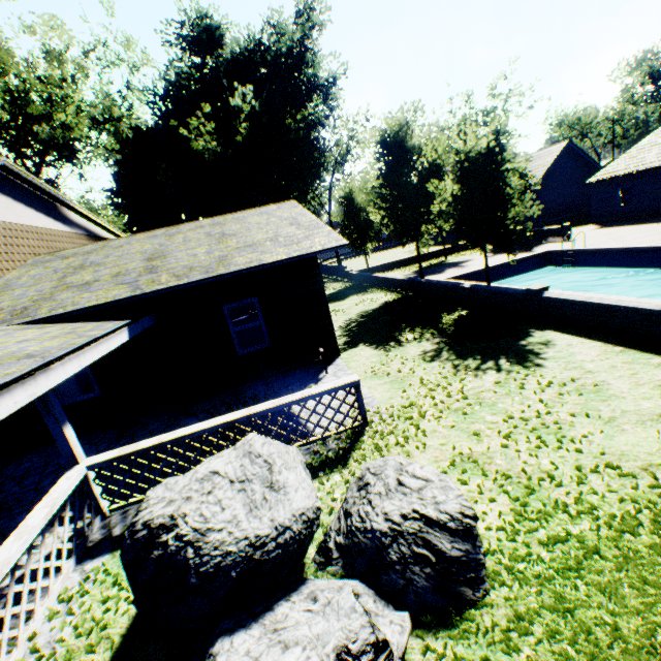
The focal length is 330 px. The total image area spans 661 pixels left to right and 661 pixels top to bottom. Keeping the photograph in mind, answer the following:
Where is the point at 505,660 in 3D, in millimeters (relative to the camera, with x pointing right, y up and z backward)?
(1459, -2750, -2754)

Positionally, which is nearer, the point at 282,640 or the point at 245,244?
the point at 282,640

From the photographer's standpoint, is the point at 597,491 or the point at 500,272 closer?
the point at 597,491

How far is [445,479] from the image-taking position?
3943 mm

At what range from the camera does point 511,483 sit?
175 inches

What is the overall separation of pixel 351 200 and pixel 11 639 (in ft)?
86.0

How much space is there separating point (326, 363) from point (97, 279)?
22.9ft

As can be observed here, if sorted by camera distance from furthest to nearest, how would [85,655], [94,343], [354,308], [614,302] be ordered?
[354,308], [614,302], [94,343], [85,655]

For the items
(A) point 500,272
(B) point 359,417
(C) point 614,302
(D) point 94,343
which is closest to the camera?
(D) point 94,343

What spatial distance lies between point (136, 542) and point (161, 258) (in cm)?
860

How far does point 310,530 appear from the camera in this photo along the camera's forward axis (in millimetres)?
3611

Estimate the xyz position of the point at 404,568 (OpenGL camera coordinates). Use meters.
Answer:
(0.74, -2.38, -3.31)

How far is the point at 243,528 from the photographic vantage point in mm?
3279

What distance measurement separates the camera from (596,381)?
6.23 m

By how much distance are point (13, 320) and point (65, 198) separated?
11.3 m

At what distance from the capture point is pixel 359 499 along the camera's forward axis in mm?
4227

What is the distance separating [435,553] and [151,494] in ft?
10.4

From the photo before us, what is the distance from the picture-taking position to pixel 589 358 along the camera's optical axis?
23.2 ft

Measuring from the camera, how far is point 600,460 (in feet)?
14.7

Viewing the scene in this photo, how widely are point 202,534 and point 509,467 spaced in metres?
4.09

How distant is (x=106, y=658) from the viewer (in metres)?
3.50

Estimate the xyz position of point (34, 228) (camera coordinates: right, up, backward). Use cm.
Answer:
(-1211, 416, -1352)

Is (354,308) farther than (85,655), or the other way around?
(354,308)
